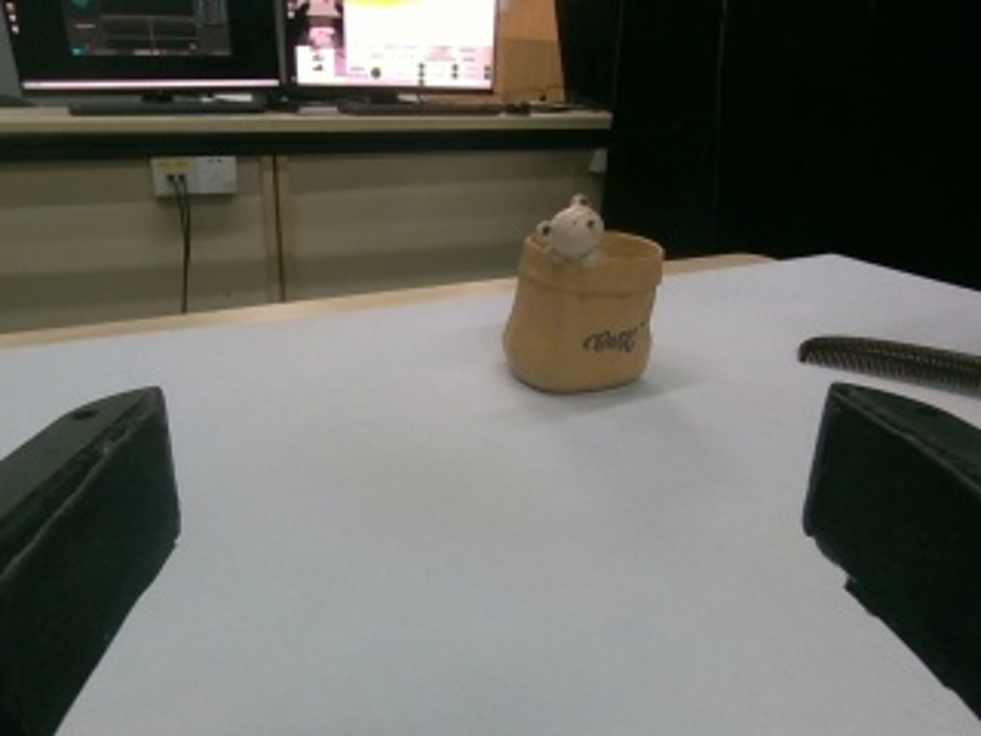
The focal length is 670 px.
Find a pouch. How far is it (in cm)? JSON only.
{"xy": [580, 314], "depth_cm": 35.5}
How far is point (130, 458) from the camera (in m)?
0.081
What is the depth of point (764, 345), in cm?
45.1
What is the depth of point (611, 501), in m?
0.284
